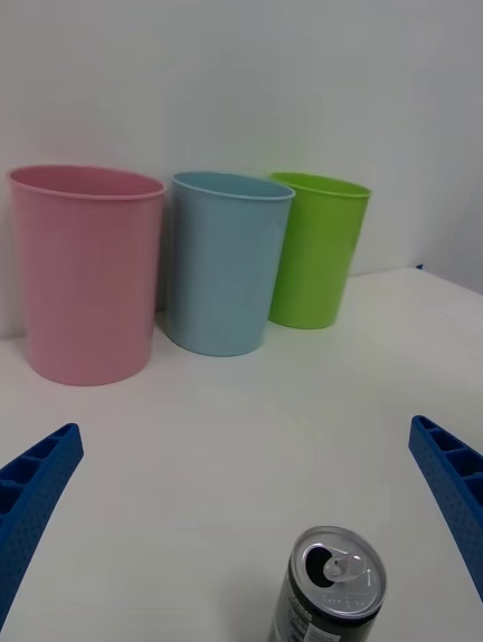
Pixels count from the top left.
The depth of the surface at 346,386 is 580 millimeters.
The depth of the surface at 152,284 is 524 millimeters.
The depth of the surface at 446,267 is 1167 millimeters.
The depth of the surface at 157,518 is 370 millimeters.
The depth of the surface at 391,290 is 917 millimeters.
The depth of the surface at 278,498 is 403 millimeters.
